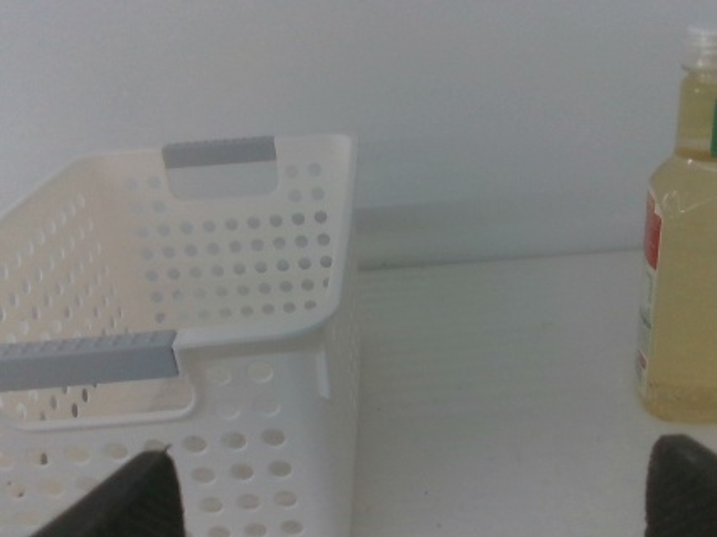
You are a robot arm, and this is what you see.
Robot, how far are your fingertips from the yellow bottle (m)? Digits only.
0.302
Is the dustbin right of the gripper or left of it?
left
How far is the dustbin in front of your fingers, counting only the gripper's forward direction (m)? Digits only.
0.392
